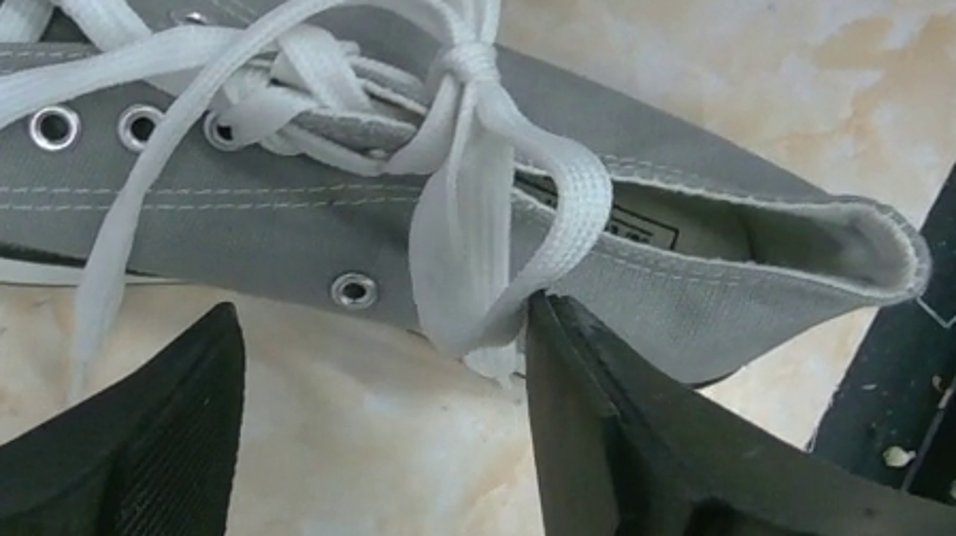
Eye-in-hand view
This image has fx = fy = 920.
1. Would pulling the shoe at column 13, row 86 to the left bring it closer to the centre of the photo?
no
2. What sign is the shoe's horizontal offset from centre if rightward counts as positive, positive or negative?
negative
